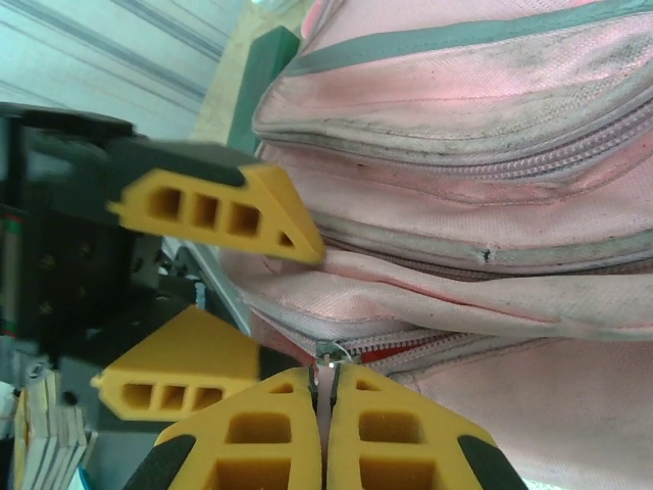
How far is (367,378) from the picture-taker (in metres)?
0.08

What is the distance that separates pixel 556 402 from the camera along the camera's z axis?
118 mm

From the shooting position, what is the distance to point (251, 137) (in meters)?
0.44

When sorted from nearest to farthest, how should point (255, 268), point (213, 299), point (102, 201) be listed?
point (102, 201) < point (255, 268) < point (213, 299)

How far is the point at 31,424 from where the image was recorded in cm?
65.2

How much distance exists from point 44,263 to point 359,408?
11.0cm

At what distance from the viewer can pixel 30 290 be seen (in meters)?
0.13

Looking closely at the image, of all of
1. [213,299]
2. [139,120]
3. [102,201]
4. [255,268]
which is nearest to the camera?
[102,201]

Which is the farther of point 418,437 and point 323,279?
point 323,279

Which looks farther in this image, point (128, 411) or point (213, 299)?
point (213, 299)

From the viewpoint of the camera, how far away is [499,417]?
0.12m

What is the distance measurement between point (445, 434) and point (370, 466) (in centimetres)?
1.4

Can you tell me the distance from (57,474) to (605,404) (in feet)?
2.60

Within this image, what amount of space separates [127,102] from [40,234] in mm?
606

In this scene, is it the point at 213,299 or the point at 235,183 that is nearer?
the point at 235,183

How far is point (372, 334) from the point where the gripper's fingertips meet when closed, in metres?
0.04

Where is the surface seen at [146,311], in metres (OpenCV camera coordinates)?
(-0.075, 0.029, 0.168)

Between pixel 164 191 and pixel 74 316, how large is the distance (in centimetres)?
6.2

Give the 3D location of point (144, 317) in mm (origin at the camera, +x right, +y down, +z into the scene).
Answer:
(-73, 31, 163)

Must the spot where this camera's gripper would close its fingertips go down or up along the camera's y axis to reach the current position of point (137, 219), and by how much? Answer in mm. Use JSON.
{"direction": "up", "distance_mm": 41}

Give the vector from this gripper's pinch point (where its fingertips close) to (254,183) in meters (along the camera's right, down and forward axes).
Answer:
(-0.021, -0.052, 0.026)

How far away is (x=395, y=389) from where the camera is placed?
7.9 cm

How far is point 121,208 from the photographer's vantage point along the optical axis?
0.12 metres

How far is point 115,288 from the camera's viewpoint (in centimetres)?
15.9

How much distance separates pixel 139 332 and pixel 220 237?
2.36 inches

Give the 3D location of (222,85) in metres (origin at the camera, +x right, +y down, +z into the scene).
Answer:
(-0.151, -0.235, 0.597)

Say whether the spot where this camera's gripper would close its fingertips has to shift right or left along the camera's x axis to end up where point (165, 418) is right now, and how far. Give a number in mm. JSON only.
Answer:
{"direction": "left", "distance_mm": 55}
